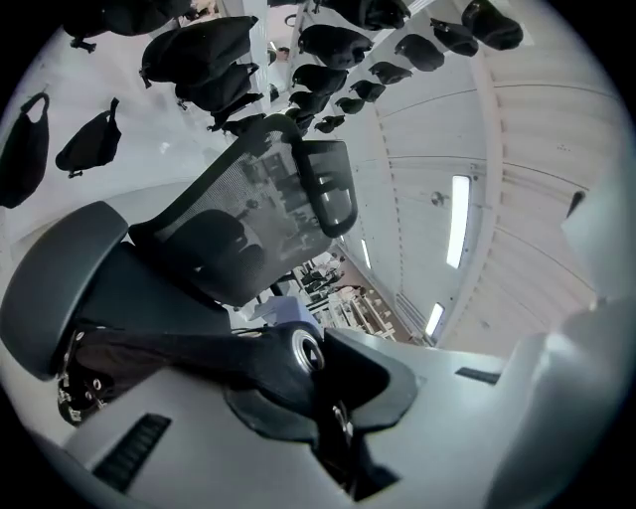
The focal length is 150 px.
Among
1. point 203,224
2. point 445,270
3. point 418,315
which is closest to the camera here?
point 203,224

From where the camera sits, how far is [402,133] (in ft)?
6.026

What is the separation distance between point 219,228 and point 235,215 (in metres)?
0.059

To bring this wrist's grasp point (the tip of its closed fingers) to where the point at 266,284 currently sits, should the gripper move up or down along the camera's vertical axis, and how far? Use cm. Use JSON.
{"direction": "down", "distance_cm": 6.6}

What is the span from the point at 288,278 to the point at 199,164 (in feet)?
5.591

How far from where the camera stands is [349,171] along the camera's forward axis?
47.7 cm

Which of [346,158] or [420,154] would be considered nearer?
[346,158]

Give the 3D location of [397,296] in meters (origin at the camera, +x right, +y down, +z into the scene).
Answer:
(2.585, 1.336, 4.461)

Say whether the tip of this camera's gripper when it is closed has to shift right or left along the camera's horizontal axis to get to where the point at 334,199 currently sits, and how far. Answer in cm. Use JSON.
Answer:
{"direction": "right", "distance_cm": 5.2}

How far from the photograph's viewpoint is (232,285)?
508mm

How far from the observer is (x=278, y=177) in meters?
0.401

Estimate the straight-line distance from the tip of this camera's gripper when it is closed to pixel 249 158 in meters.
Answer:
0.415

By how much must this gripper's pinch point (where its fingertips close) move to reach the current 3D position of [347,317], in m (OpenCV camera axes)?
(0.963, 1.973, 4.536)

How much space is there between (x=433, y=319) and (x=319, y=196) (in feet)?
11.733

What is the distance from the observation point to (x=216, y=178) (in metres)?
0.306

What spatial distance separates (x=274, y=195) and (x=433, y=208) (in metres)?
2.725

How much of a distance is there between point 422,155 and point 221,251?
9.096 feet

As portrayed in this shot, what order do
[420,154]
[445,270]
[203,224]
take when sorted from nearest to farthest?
[203,224] → [420,154] → [445,270]

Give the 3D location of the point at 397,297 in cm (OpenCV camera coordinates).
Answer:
(259.9, 135.9, 441.8)

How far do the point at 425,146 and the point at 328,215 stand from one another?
2354mm

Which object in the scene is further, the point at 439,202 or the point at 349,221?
the point at 439,202

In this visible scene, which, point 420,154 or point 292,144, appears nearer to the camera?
point 292,144

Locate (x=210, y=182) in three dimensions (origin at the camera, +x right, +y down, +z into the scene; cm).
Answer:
(-26.5, -18.2, 30.2)

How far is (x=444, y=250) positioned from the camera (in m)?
2.203

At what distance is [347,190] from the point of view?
0.515 m

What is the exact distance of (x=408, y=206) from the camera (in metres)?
2.688

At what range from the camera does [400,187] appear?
8.630ft
